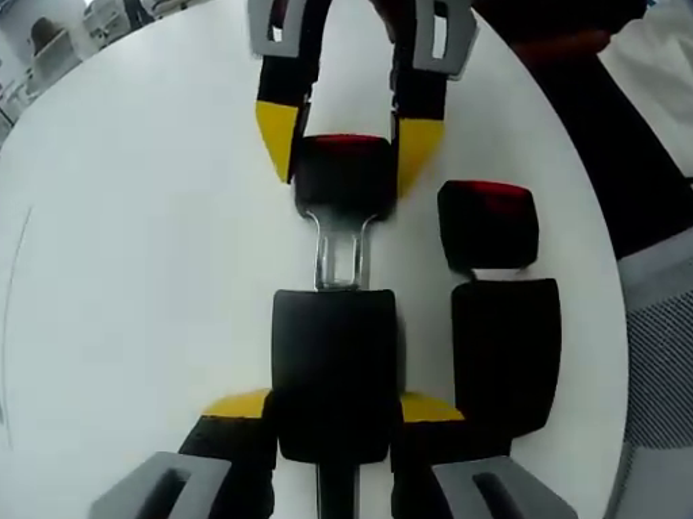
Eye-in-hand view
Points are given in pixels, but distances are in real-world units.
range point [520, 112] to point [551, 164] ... 5 cm.
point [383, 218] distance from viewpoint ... 15 cm.
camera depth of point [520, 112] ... 19 cm.
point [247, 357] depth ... 13 cm.
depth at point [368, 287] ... 14 cm.
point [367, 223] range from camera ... 15 cm.
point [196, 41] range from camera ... 23 cm.
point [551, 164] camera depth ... 17 cm.
